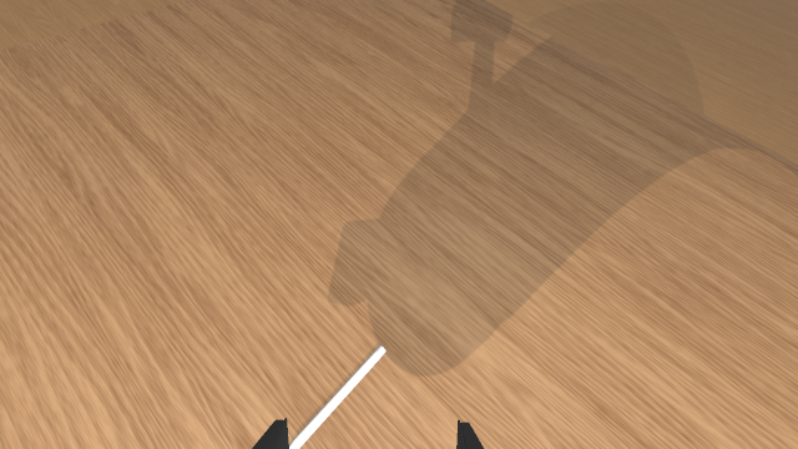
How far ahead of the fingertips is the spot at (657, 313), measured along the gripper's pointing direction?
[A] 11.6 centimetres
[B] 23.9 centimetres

A

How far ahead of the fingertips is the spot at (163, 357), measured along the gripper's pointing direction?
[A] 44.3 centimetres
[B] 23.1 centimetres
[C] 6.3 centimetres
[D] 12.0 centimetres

C

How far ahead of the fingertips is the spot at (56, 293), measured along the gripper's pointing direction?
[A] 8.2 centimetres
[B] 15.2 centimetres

A

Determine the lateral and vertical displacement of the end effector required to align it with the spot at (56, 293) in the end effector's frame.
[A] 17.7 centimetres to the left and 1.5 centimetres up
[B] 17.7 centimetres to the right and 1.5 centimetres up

A

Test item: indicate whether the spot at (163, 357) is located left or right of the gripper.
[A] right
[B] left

B

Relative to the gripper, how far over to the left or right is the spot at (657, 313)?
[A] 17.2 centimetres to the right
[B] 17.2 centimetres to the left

A

